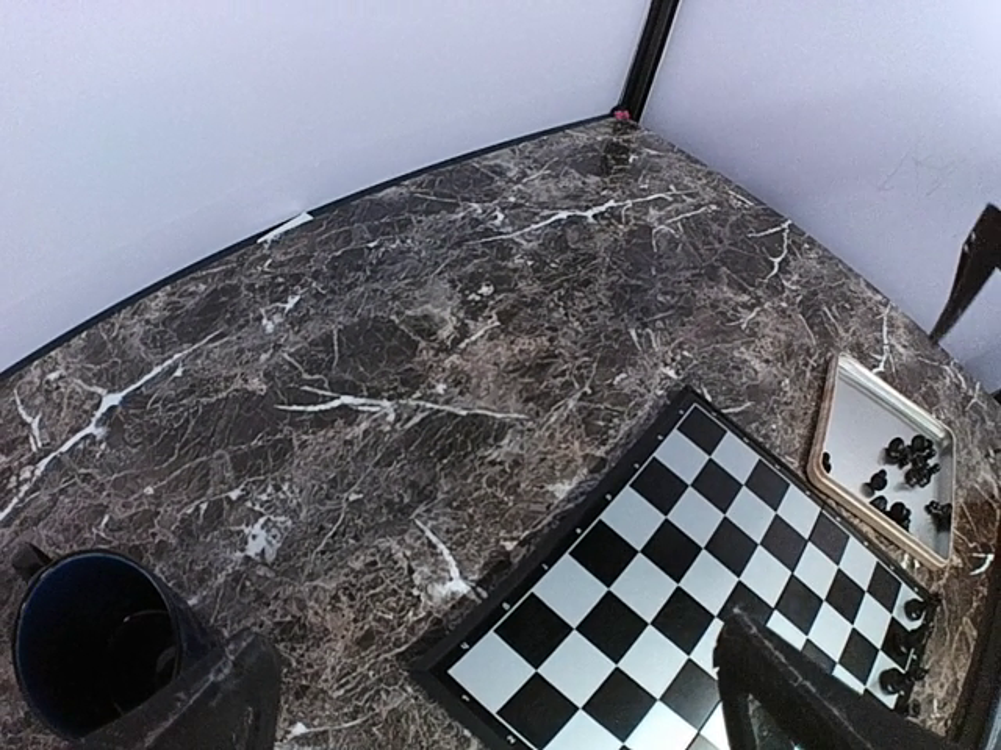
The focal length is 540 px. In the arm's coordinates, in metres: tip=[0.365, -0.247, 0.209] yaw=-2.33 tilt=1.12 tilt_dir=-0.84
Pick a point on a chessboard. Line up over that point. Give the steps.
Chessboard: at (585, 655)
Going straight down, the gripper lands at: (439, 716)
Gap right in the picture ≈ 0.077 m
Gap up in the picture ≈ 0.033 m
Picture right, in the arm's axes = (cos(yaw), sin(yaw)) = (cos(-2.33), sin(-2.33)) = (-0.688, -0.725)
Picture up, in the arm's axes = (-sin(yaw), cos(yaw)) = (0.725, -0.688)
Move = gap right × picture right + gap up × picture up = 0.077 × (-0.688, -0.725) + 0.033 × (0.725, -0.688) = (-0.029, -0.079) m
Target = tip + move = (0.365, -0.247) + (-0.029, -0.079) = (0.336, -0.326) m
Length of the move = √((-0.029)² + (-0.079)²) = 0.084 m
Lined up before moving (within 0.02 m)? 0.084 ≥ 0.02, so no
